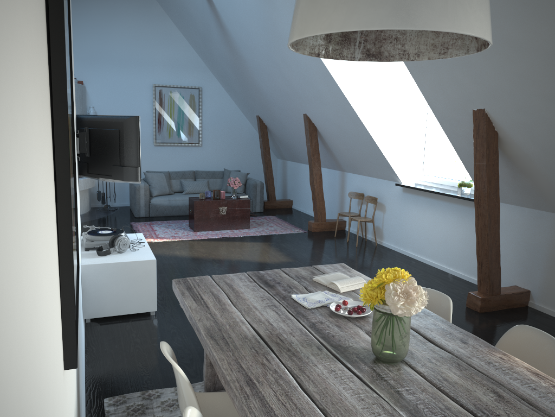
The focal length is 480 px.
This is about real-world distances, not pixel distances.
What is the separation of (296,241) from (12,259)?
265 inches

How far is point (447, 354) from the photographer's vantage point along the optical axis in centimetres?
194

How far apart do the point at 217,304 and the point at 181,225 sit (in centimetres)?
576

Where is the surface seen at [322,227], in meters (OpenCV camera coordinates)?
(0.73, 0.31, 7.82)

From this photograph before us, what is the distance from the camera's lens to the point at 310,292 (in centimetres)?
263

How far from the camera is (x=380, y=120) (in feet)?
20.4

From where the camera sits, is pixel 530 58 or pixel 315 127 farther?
pixel 315 127

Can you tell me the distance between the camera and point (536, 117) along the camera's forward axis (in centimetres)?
374

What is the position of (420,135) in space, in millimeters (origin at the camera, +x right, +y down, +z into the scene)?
(1914, -977, 6440)

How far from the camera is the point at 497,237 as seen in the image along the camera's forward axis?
4434 millimetres

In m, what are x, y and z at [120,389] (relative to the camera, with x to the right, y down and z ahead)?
(-1.00, 1.14, 3.05)

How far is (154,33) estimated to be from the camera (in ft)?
30.6

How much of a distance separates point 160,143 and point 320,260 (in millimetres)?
4992

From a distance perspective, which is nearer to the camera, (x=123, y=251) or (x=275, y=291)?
(x=275, y=291)

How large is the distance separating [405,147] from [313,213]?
119 inches

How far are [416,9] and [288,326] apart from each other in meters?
1.40

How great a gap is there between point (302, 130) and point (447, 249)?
3361mm

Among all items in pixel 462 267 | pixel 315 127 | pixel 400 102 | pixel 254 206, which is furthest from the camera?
pixel 254 206

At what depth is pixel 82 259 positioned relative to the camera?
4.08m

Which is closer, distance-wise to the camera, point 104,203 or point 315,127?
point 315,127

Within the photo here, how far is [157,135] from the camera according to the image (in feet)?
31.6

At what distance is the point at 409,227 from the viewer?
6.42 metres

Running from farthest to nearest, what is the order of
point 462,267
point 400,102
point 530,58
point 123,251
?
1. point 400,102
2. point 462,267
3. point 123,251
4. point 530,58
